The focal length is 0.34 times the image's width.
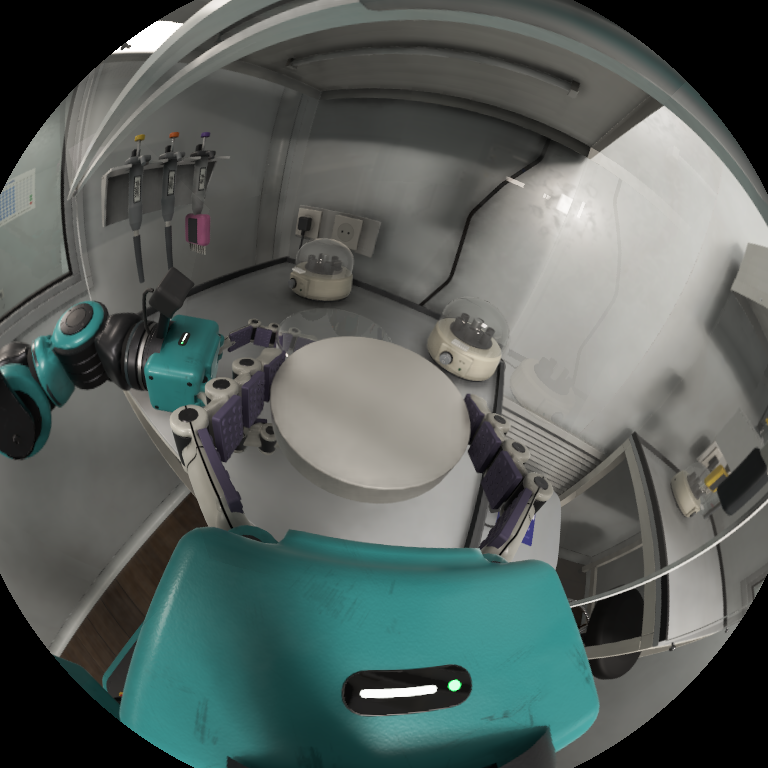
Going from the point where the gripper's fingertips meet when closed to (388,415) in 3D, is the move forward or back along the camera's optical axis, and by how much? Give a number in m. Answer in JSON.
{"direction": "back", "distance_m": 0.021}

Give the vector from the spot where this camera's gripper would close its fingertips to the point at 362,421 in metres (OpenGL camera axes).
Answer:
(-0.005, -0.014, 0.028)

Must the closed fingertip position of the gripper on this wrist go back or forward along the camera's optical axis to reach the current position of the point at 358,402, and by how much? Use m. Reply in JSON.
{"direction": "back", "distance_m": 0.020}

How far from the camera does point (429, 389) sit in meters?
0.153

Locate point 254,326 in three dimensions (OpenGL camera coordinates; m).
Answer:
(-0.140, 0.062, -0.251)

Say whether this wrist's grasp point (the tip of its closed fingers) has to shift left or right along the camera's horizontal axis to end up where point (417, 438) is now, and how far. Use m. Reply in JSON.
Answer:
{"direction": "right", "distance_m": 0.021}

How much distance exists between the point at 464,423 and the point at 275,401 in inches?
3.94

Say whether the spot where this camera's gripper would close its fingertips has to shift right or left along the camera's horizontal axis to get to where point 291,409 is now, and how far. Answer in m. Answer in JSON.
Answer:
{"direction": "left", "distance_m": 0.038}

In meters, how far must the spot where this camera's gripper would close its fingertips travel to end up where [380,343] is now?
0.042

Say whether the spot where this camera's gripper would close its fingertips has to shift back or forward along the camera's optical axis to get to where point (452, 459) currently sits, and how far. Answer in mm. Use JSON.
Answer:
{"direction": "back", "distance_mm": 33}

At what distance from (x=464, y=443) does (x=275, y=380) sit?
0.103m

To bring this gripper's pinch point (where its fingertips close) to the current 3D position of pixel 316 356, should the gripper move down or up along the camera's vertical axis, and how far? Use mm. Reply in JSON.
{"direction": "up", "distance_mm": 20}

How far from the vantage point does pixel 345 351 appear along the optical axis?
16.0cm

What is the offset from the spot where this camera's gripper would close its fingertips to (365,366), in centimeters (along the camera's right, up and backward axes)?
(-0.6, 1.5, -0.4)

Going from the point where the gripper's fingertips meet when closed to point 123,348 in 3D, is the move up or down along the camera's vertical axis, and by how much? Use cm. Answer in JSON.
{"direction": "up", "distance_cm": 3.3}

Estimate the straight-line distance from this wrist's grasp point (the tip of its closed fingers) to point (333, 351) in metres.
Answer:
0.036

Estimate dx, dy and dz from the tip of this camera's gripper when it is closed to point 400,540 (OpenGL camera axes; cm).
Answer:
(2.2, -15.4, -7.8)

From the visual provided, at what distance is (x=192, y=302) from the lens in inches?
17.34

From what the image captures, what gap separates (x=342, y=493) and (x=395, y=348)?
0.349ft

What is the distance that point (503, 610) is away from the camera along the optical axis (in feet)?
0.100
